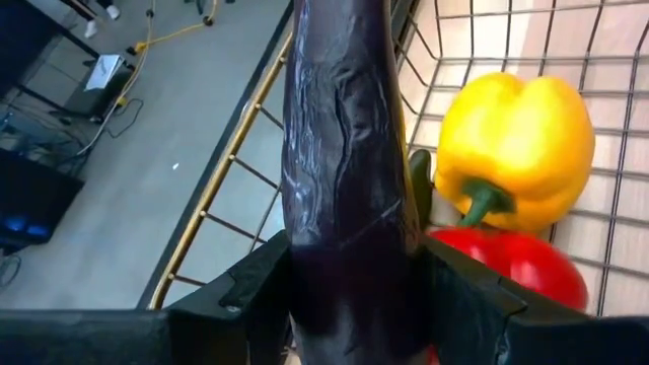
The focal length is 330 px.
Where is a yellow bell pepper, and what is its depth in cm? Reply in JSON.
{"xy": [517, 147], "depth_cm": 15.8}
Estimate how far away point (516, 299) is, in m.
0.062
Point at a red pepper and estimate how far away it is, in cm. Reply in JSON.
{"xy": [517, 254], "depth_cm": 13.5}
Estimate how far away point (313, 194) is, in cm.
7.9
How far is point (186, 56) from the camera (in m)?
2.102
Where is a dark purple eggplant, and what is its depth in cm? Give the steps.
Location: (348, 197)
Edge pixels: (282, 187), (408, 177)
Size in the image = sqrt((408 - 282)^2 + (187 - 177)^2) = 126 px
Actual size ≈ 3.2 cm
Distance = focal length * actual size / size in the image = 330 * 3.2 / 126 = 8.4 cm
